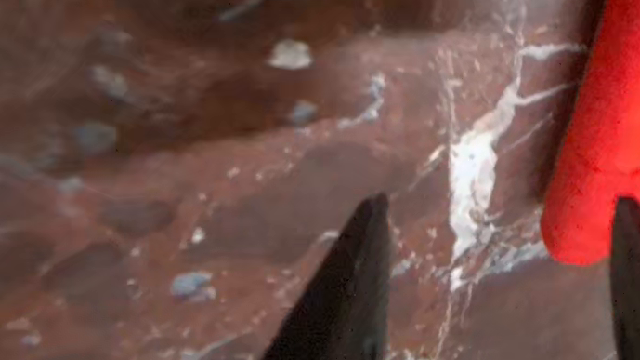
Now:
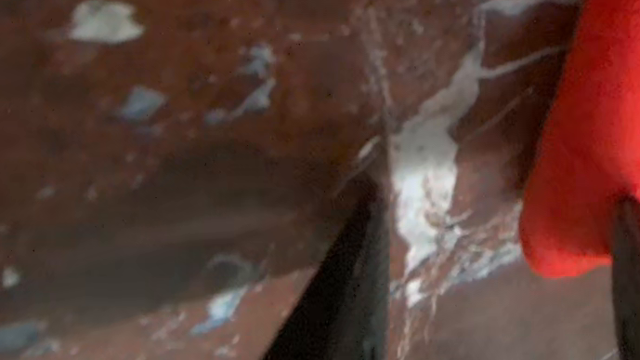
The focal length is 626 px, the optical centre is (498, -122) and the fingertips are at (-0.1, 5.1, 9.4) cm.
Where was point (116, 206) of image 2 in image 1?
[272, 185]
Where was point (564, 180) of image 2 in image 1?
[574, 182]
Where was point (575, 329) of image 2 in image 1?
[582, 327]
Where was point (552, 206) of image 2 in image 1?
[565, 203]
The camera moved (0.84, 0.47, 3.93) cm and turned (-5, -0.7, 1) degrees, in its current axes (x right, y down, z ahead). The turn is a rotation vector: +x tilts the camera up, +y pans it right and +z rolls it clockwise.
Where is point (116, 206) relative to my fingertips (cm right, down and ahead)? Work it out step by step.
Match in image 1: (272, 185)
Lens distortion: small
Corrected for the turn = (272, 185) rotated by (5, 0.7, -1) degrees = (294, 122)
Parallax in x = 294 - 116 = 178 px
Pixels from centre = 294 - 498 = -204 px
Depth = (focal length * move right - pixels from centre * move ahead) / parallax = (626 * 0.84 - (-204) * 3.93) / 178 = (525.84 - (-801.72)) / 178 = 1327.56 / 178 = 7.5 cm
Right of the camera ~ -4.6 cm
Down from the camera ~ 3.7 cm
Offset = (right, down, depth) - fingertips = (-4.6, 3.7, 7.5) - (-0.1, 5.1, 9.4) = (-4.5, -1.4, -1.9) cm
Would the fingertips close on that exact spot? no
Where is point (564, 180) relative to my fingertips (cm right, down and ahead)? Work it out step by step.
Match in image 1: (574, 182)
Lens distortion: small, but non-square pixels can throw off triangulation
Depth ~ 9.4 cm
Right of the camera ~ 1.0 cm
Down from the camera ~ 4.2 cm
Offset = (right, down, depth) - fingertips = (1.0, 4.2, 9.4) - (-0.1, 5.1, 9.4) = (1.1, -0.9, 0.0) cm
Would the fingertips close on that exact spot? yes
